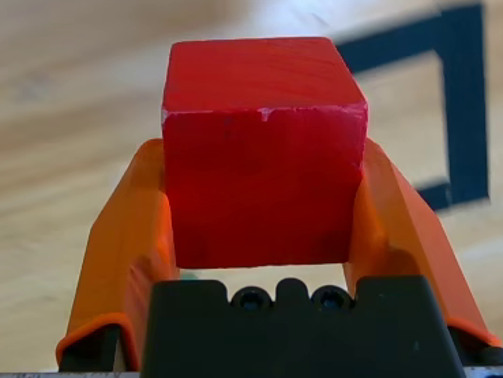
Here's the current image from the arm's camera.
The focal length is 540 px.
**Please work out how wide the red cube seen at (x=265, y=115) is.**
4.1 cm

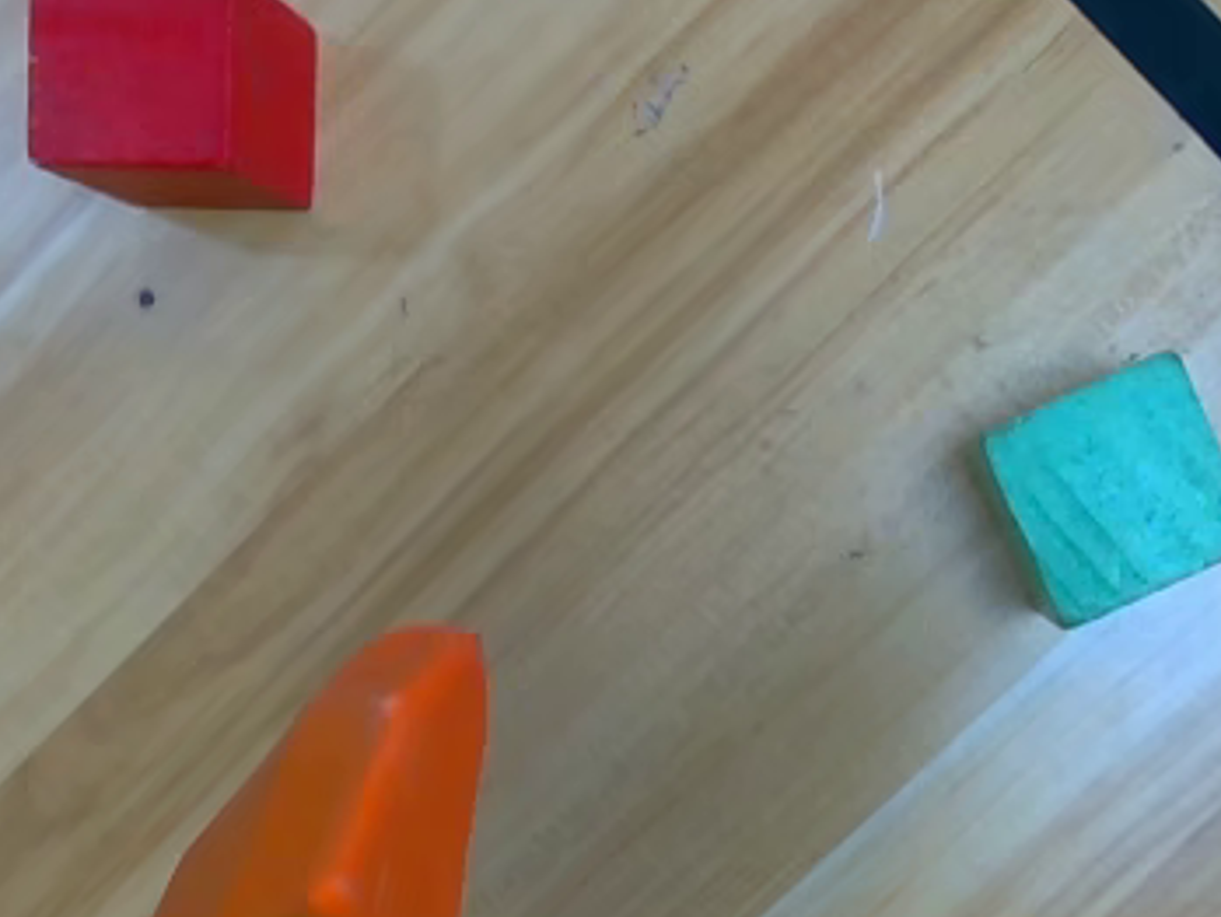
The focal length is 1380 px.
**Please work out how wide the green cube seen at (x=1117, y=488) is.**
4.0 cm

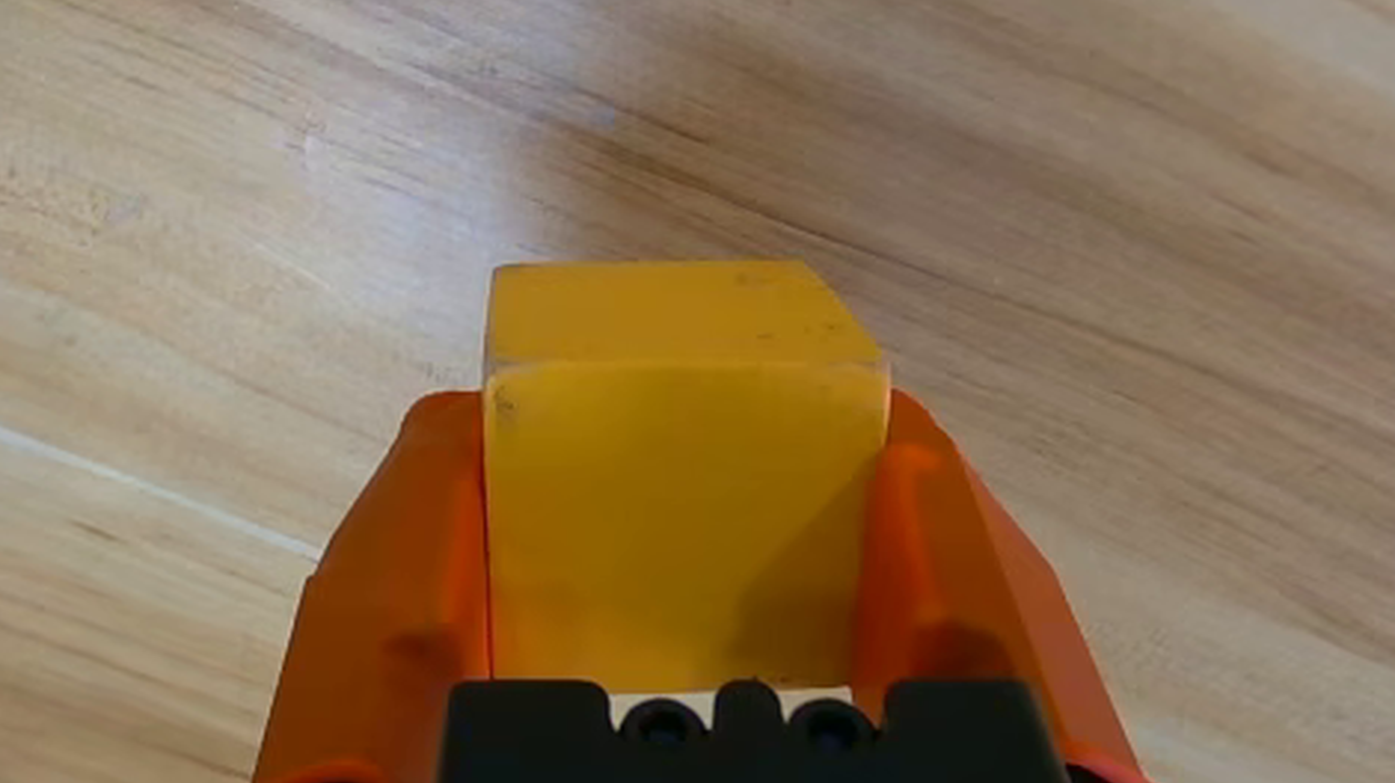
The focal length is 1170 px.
**Please work out how wide the yellow cube seen at (x=684, y=413) is.**
4.1 cm

